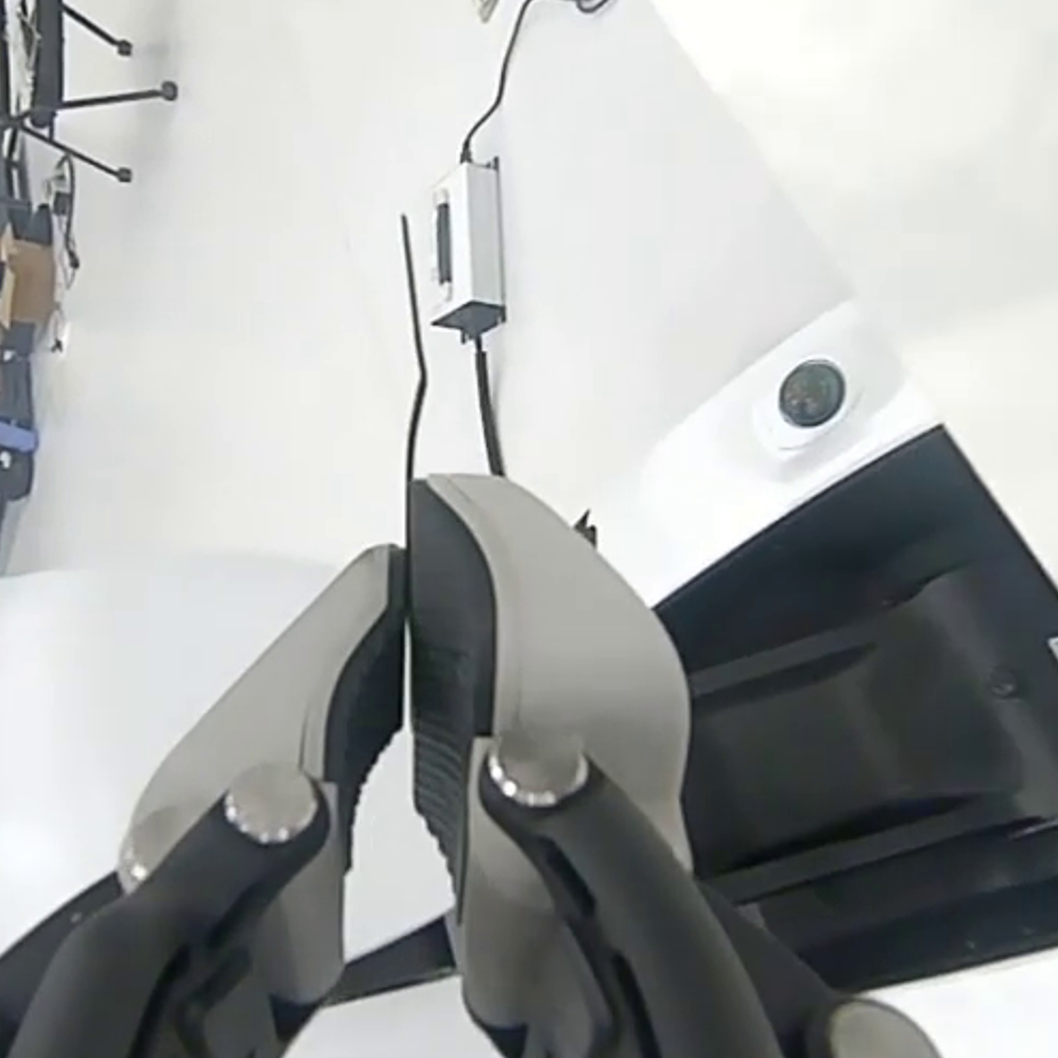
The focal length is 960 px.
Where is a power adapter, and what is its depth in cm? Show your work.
Pixel: (463, 243)
Endpoints: (469, 161), (469, 341)
Apparent size = 341 - 161 = 180 px
Physical size ≈ 29.3 cm
Distance = focal length · physical size / apparent size = 960 · 29.3 / 180 = 156.3 cm
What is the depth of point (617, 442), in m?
1.336
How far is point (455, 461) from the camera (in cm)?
168.5
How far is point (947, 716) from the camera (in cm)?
65.6
